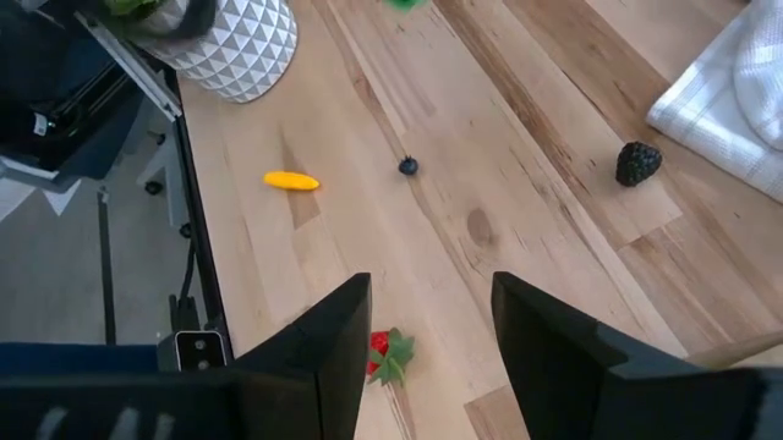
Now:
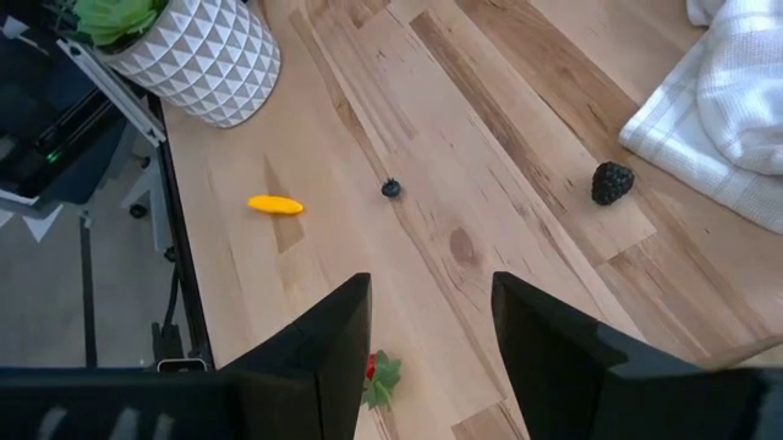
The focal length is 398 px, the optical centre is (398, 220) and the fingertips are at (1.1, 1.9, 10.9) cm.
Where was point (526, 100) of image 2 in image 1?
[550, 78]
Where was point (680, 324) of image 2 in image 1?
[703, 309]
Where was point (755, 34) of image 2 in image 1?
out of view
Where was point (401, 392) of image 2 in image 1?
[414, 368]
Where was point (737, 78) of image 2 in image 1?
[779, 54]
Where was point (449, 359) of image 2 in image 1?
[463, 338]
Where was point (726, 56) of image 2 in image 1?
[768, 31]
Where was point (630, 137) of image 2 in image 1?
[659, 116]
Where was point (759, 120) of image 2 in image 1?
out of view
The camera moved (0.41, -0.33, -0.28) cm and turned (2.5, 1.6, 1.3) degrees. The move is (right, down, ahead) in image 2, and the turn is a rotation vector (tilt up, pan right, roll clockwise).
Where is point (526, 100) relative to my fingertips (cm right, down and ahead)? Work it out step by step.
Same point in image 1: (550, 78)
Lens distortion: small
With the camera's turn undone = (550, 78) rotated by (-2.5, -1.6, -1.3) degrees = (532, 95)
Disparity in x = 532 - 526 = 6 px, too small to triangulate
Estimated depth: about 30.2 cm
Right of the camera = (x - centre x) * depth / focal length = (526 - 398) * 30.2 / 398 = 9.7 cm
Down from the camera = (y - centre y) * depth / focal length = (100 - 220) * 30.2 / 398 = -9.1 cm
Offset = (right, down, depth) - fingertips = (9.7, -9.1, 30.2) - (1.1, 1.9, 10.9) = (8.6, -11.0, 19.3) cm
Between the fingers? no
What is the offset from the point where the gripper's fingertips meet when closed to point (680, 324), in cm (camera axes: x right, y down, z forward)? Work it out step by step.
Same point in image 1: (703, 309)
Lens distortion: small
With the camera's turn undone = (703, 309) rotated by (-2.5, -1.6, -1.3) degrees = (691, 319)
Disparity in x = 691 - 680 = 11 px
Pixels from centre = 691 - 398 = 293 px
Depth = (focal length * move right - pixels from centre * move ahead) / disparity = (398 * 0.41 - 293 * (-0.28)) / 11 = (163.18 - (-82.04)) / 11 = 245.22 / 11 = 22.3 cm
Right of the camera: about 16.0 cm
Down from the camera: about 5.9 cm
Offset = (right, down, depth) - fingertips = (16.0, 5.9, 22.3) - (1.1, 1.9, 10.9) = (14.9, 4.0, 11.4) cm
Between the fingers? no
